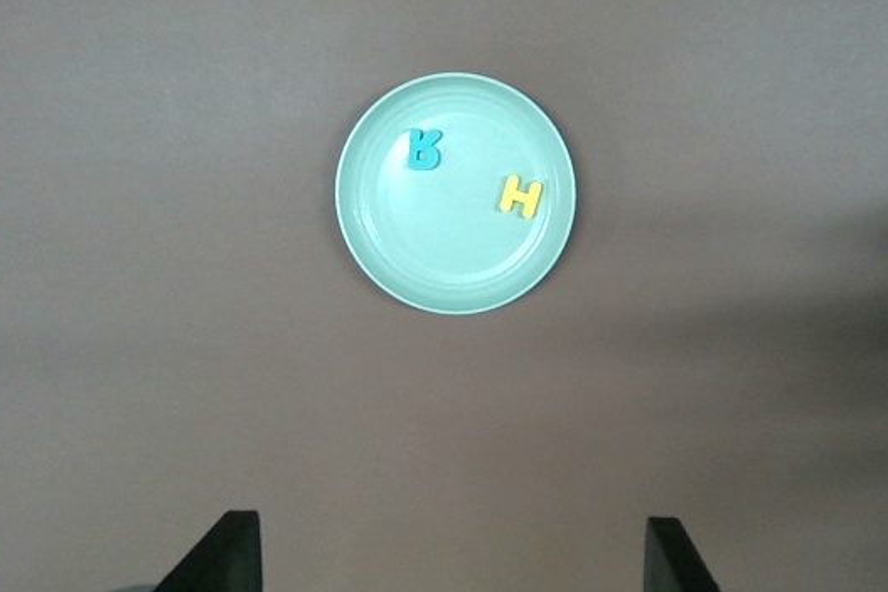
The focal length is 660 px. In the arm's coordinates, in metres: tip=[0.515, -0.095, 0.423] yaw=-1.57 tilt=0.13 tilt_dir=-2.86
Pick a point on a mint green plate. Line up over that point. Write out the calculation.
Mint green plate: pixel (455, 269)
Where the gripper would land: (466, 273)
Gap right in the picture ~ -0.010 m
Gap up in the picture ~ 0.004 m
Picture right, in the arm's axes = (cos(yaw), sin(yaw)) = (cos(-1.57), sin(-1.57)) = (0.001, -1.000)
Picture up, in the arm's axes = (-sin(yaw), cos(yaw)) = (1.000, 0.001)
Move = gap right * picture right + gap up * picture up = -0.010 * (0.001, -1.000) + 0.004 * (1.000, 0.001) = (0.004, 0.010) m
New position = tip + move = (0.515, -0.095) + (0.004, 0.010) = (0.519, -0.085) m
Distance to move = sqrt(0.004**2 + 0.010**2) = 0.011 m
Lined up before the move (within 0.02 m)? 0.011 < 0.02, so yes
